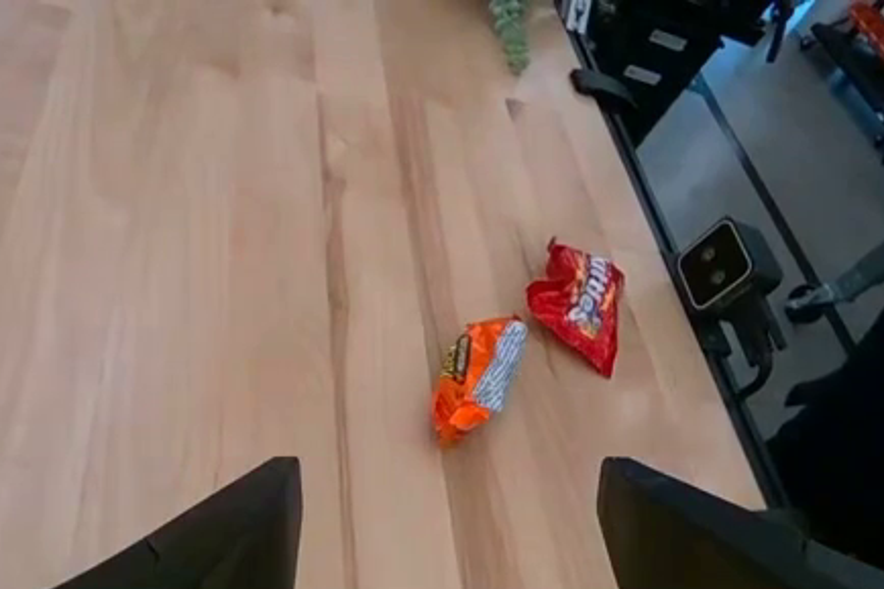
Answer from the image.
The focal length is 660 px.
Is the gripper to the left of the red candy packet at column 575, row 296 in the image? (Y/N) Y
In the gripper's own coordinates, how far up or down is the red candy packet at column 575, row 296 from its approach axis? 1.1 inches down
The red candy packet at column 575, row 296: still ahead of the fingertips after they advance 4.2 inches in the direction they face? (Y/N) Y
